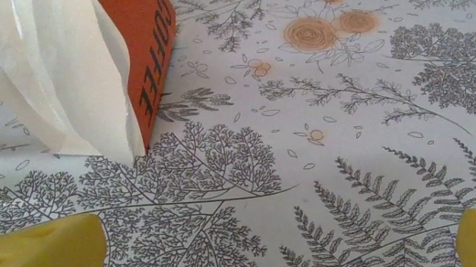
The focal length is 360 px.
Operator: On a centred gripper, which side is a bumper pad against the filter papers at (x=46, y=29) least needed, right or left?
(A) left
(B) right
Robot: (B)
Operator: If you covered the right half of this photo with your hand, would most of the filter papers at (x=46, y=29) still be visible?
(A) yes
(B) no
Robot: (A)
